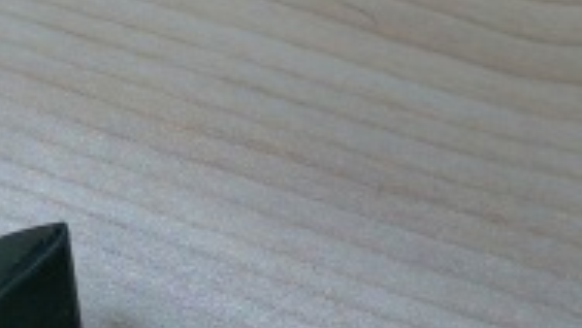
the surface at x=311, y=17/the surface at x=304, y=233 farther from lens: The surface at x=311, y=17
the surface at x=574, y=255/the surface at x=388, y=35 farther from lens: The surface at x=388, y=35
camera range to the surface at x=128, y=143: 5 inches
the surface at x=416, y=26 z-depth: 5 inches
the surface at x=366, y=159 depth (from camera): 4 inches
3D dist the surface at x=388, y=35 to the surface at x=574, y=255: 2 inches
